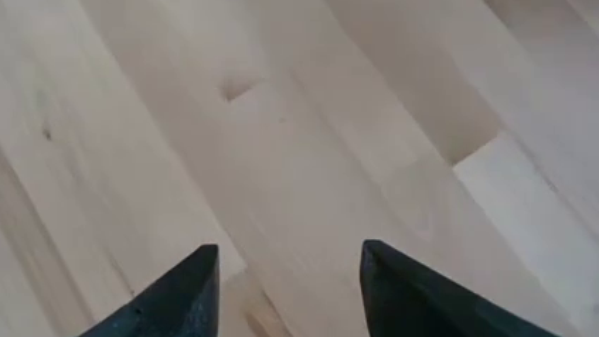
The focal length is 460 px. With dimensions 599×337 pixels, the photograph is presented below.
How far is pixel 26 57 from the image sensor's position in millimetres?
298

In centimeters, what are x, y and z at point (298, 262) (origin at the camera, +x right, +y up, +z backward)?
(-0.1, -5.8, -28.0)

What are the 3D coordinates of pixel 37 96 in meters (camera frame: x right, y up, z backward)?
(-0.176, 0.048, -0.292)

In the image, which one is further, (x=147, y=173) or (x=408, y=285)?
(x=147, y=173)

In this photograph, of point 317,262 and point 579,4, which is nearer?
point 317,262

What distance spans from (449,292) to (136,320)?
0.169ft

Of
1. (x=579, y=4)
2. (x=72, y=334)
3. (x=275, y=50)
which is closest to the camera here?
(x=72, y=334)

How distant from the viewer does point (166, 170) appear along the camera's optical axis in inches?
11.30

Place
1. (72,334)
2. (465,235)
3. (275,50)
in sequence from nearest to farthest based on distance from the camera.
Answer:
1. (72,334)
2. (465,235)
3. (275,50)

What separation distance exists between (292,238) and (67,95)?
0.178 metres

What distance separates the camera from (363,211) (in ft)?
0.957

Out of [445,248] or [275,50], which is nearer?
[445,248]

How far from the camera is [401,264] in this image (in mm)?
92

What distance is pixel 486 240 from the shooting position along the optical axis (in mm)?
294

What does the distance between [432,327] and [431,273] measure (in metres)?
0.015

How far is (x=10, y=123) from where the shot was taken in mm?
286

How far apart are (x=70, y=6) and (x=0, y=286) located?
196 mm

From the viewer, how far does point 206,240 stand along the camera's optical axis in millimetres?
278

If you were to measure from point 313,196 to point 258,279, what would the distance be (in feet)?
0.204

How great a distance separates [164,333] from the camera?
0.198ft

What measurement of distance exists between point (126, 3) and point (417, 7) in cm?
20.3

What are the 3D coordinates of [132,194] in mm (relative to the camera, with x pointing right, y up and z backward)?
(-106, -17, -281)

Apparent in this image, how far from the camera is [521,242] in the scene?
29.5 cm
